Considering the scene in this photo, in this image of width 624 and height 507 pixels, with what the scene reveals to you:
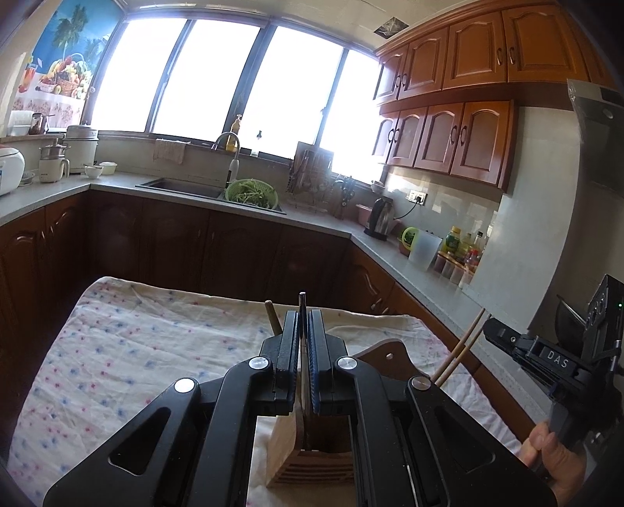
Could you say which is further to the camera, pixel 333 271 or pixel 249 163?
pixel 249 163

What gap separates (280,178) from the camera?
5.234 feet

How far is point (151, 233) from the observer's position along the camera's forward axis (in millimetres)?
1027

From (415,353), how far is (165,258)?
3.772 feet

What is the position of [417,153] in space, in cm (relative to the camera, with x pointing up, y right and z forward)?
(58.8, 67.4, 118.4)

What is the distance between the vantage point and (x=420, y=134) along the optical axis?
1158 mm

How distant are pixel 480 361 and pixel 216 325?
2.027ft

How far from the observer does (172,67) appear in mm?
1246

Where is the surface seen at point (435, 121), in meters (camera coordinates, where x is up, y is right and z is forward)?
(0.748, 0.755, 1.032)

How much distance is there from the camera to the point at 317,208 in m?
1.58

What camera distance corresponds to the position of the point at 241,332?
398 mm

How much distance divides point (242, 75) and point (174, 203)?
1204 mm

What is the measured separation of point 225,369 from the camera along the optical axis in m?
0.31

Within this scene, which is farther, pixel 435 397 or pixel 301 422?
pixel 301 422

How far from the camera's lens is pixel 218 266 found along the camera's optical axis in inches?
46.29

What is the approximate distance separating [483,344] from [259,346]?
0.55m

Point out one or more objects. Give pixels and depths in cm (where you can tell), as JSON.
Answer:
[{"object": "white floral cloth", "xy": [136, 351], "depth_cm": 27.5}, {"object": "wooden utensil holder", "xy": [312, 461], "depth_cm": 13.1}, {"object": "thin metal utensil", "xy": [301, 302]}, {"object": "wooden handle", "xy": [273, 318]}]

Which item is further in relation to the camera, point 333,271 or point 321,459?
point 333,271
